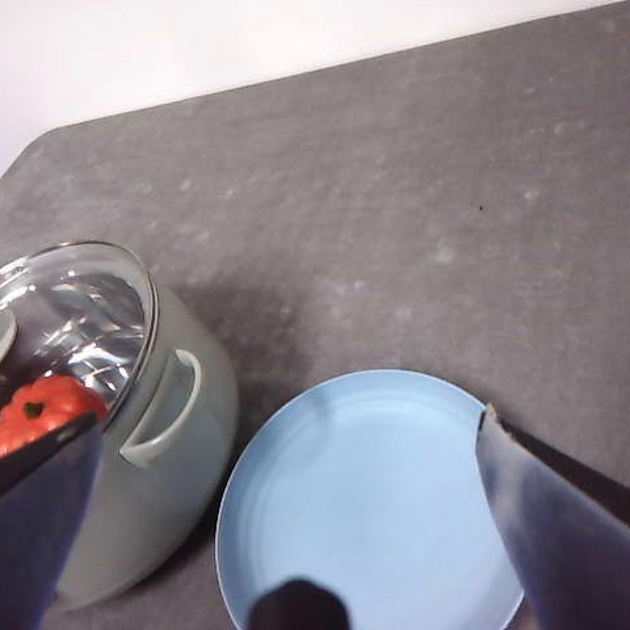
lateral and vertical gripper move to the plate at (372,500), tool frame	right by 0.05 metres, then down by 0.18 metres
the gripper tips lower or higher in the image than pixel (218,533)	higher
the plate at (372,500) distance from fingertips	0.27 metres
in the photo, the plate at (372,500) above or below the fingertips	below
